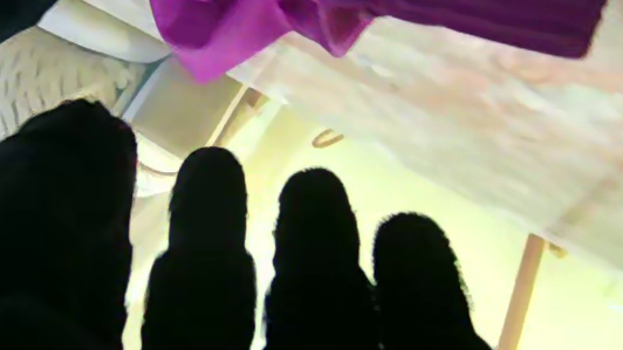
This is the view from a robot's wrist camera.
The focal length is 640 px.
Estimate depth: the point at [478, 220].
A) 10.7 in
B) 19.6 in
B
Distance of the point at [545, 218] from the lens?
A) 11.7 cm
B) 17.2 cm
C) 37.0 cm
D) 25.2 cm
C
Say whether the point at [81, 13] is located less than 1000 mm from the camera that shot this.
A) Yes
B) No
A
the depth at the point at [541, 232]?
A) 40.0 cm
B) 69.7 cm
A
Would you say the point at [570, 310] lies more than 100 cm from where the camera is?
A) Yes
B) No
B
